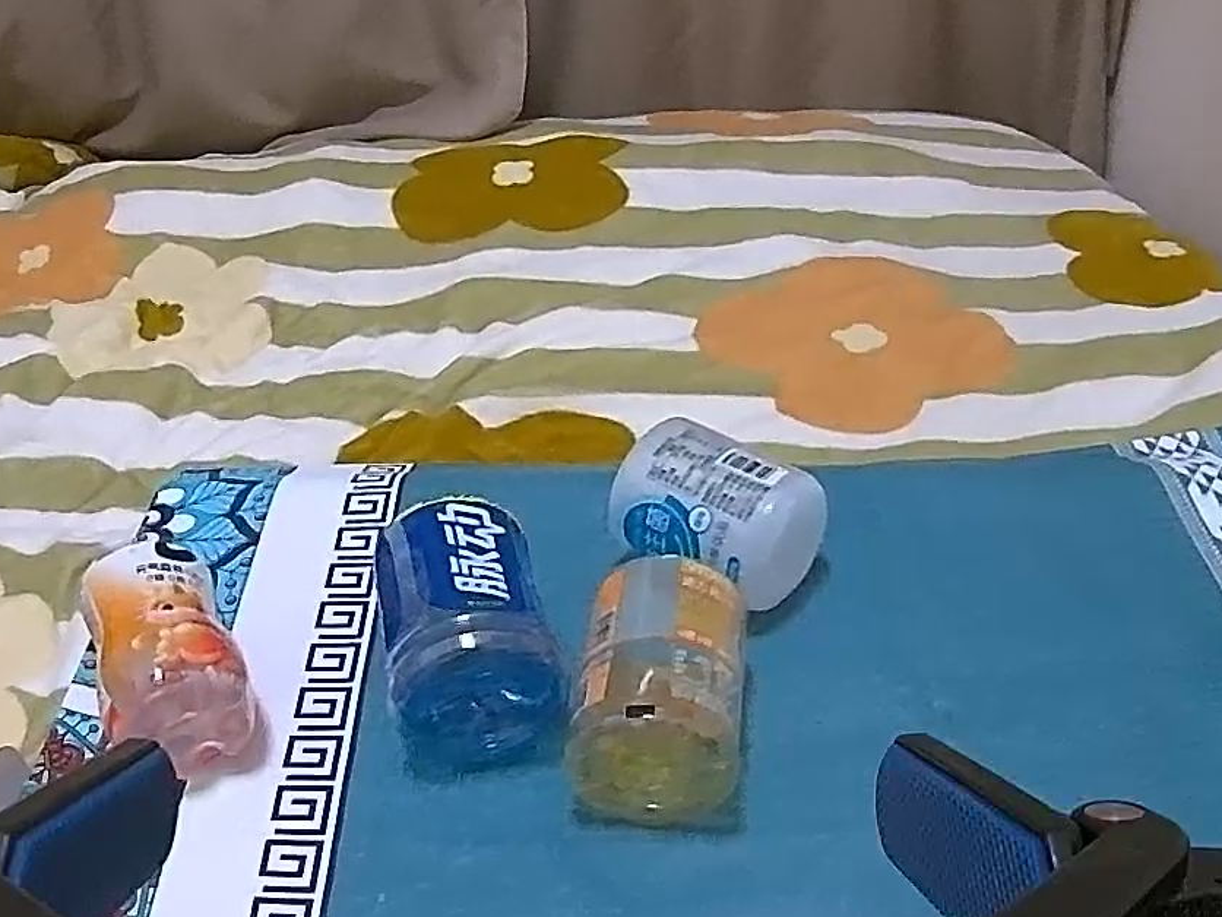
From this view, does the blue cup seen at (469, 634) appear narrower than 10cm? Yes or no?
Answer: yes
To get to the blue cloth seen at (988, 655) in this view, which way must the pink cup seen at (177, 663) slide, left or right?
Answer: right
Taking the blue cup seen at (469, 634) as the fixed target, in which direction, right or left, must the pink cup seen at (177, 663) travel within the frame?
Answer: right
